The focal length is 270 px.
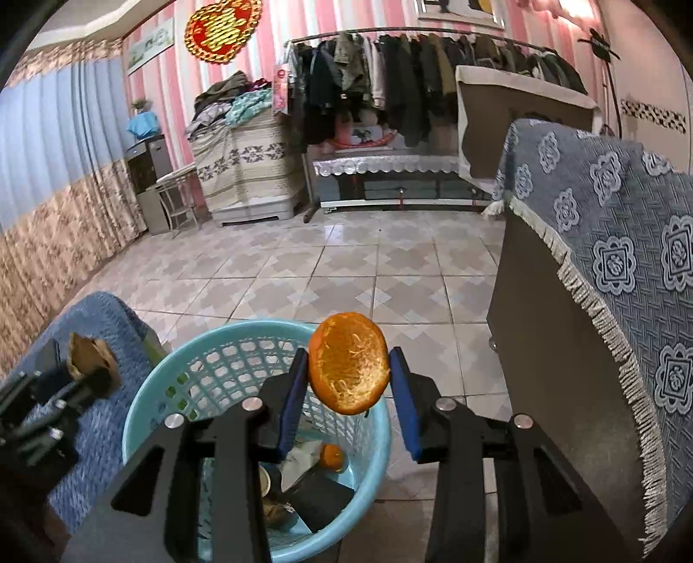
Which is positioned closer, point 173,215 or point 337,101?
point 337,101

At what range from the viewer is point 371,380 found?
10.2 centimetres

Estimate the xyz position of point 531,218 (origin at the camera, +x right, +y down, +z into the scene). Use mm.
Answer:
(390, -139, 457)

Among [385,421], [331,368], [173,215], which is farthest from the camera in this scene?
[173,215]

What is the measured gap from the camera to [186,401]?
254 mm

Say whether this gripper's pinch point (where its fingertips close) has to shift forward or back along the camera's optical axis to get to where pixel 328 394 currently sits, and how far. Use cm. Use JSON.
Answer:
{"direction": "back", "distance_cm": 3.1}

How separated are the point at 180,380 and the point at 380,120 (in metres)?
2.091

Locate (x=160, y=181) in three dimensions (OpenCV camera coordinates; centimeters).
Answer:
(-163.4, -89.3, 177.1)

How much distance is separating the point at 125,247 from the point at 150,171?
2.921 ft

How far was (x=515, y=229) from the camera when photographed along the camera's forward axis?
1.805ft

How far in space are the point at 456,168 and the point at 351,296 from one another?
47.97 inches

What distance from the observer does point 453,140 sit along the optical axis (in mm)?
1760

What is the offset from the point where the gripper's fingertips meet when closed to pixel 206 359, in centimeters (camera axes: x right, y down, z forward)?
(-16.7, 5.1, 14.4)

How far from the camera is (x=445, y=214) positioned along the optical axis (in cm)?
174.8

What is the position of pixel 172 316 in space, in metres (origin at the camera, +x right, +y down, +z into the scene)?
(-0.885, 0.163, 1.128)

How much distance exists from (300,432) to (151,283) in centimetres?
165.3

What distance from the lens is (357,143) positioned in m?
1.939

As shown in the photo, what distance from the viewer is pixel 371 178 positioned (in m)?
1.770

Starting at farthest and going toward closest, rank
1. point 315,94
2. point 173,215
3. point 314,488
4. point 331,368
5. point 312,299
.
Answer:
point 173,215 > point 315,94 > point 312,299 > point 314,488 > point 331,368

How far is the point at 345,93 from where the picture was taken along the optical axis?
1.385 meters

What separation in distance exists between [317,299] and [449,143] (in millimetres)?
1622

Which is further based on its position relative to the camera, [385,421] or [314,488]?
[314,488]

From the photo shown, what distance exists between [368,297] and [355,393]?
100.9cm

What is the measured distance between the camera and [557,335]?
0.381 meters

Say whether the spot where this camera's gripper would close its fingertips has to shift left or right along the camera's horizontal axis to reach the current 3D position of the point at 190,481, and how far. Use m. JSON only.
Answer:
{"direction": "left", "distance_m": 0.042}

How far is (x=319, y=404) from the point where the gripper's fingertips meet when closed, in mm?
239

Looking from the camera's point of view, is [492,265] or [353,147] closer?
[492,265]
